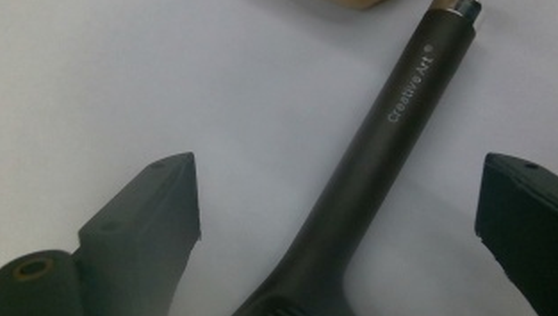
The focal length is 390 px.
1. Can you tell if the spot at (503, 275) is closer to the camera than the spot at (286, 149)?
Yes.
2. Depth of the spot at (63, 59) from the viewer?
Around 0.177 metres.
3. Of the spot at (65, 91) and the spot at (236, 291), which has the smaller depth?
The spot at (236, 291), I think.
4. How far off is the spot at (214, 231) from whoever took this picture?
Somewhere near 0.142 metres.
